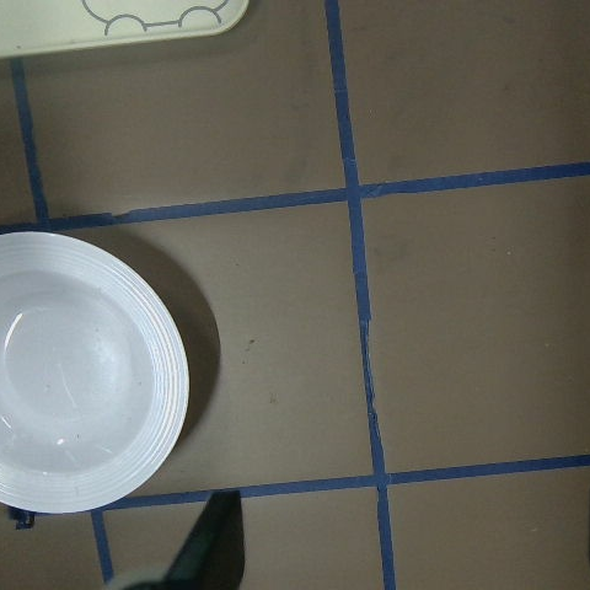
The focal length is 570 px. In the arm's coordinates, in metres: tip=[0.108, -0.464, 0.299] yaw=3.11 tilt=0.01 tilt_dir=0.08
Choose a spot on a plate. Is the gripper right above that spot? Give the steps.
Plate: pixel (81, 381)
Where the gripper would land: (391, 331)
Error right in the image ≈ -0.254 m
Error up in the image ≈ -0.037 m
Image right, in the arm's axes = (cos(yaw), sin(yaw)) = (cos(3.11), sin(3.11)) = (-1.000, 0.032)
Image up, in the arm's axes = (-sin(yaw), cos(yaw)) = (-0.032, -1.000)
Move = error right × image right + error up × image up = -0.254 × (-1.000, 0.032) + (-0.037) × (-0.032, -1.000) = (0.255, 0.029) m
New position = tip + move = (0.108, -0.464) + (0.255, 0.029) = (0.363, -0.435) m
Distance to move = √(0.255² + 0.029²) = 0.257 m
Lined up (within 0.02 m)? 0.257 ≥ 0.02, so no
